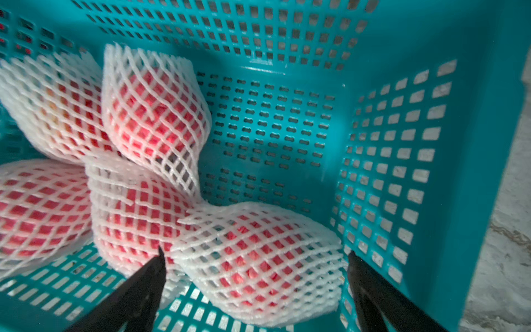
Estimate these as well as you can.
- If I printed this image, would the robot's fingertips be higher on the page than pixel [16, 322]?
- yes
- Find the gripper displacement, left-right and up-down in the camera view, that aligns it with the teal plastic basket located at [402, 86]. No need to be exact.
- 4 inches right; 3 inches up
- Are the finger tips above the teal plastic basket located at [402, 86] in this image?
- no
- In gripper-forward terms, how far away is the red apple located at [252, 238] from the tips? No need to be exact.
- 1 inch
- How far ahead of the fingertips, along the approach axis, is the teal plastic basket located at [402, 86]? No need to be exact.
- 3 inches
